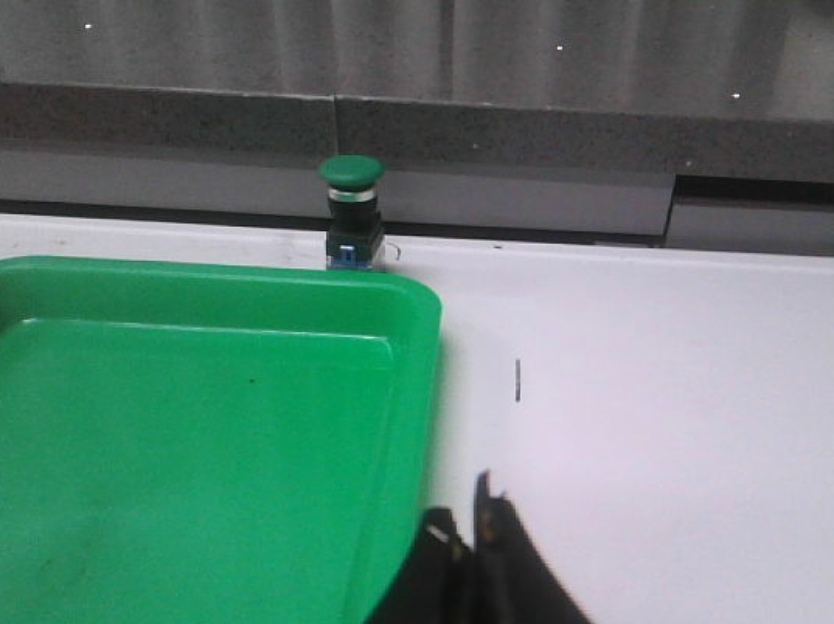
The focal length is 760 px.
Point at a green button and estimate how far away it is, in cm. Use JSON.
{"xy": [345, 171], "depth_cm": 43.6}
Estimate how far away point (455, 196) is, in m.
0.53
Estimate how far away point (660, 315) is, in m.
0.46
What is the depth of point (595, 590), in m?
0.29
